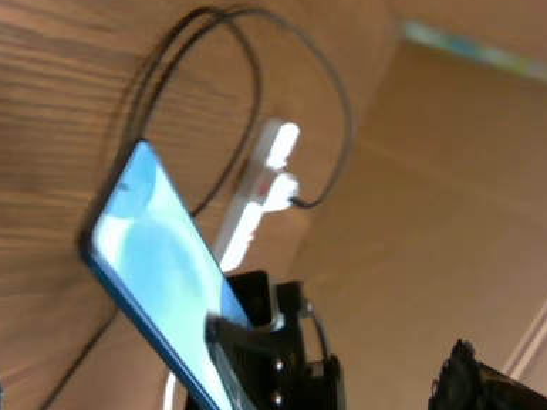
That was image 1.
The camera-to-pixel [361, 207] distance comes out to 0.924 metres.
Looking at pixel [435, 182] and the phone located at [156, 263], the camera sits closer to the phone located at [156, 263].
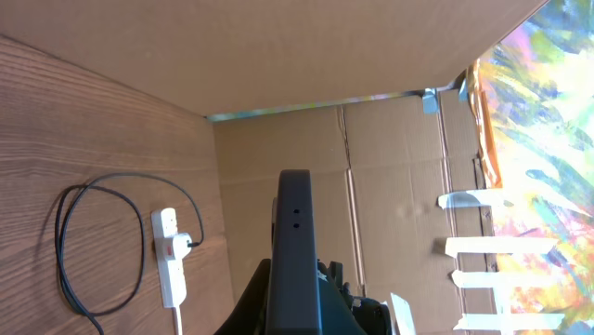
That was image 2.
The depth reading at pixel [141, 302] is 0.562 metres.
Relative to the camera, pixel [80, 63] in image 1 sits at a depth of 0.288 metres.
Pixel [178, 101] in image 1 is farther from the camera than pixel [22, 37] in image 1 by 0.152 metres.
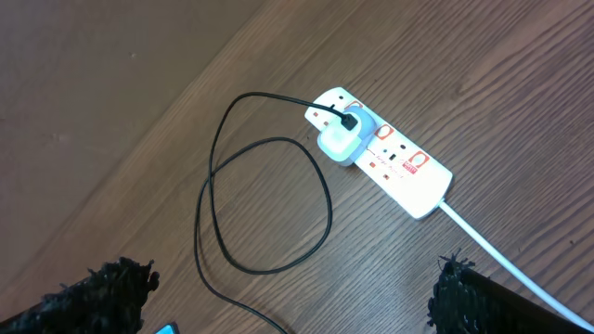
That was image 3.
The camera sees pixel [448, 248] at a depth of 0.332 metres.
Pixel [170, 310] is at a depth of 0.465 metres.
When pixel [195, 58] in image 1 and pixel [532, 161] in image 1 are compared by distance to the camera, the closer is pixel [195, 58] in image 1.
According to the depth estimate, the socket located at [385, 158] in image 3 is 0.362 metres from the camera.
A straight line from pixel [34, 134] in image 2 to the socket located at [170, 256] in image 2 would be 0.323 metres long.
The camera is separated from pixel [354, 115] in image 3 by 0.355 metres.
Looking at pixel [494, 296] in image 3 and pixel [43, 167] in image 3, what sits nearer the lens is pixel [494, 296] in image 3.
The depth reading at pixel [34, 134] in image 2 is 0.397 metres.
